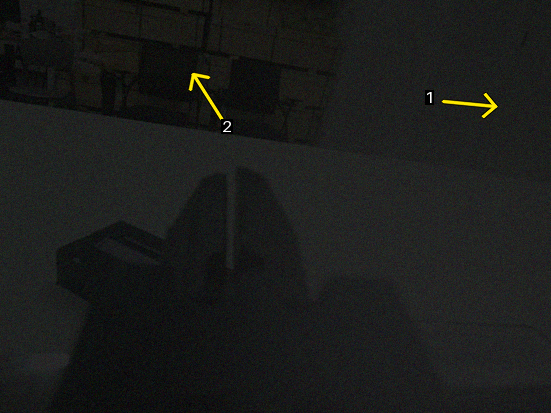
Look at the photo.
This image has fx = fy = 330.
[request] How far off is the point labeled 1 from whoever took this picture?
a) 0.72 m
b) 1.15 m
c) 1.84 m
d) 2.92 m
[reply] d)
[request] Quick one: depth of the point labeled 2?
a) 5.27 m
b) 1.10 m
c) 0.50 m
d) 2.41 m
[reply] d)
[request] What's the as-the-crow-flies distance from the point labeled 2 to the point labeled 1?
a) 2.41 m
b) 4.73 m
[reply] a)
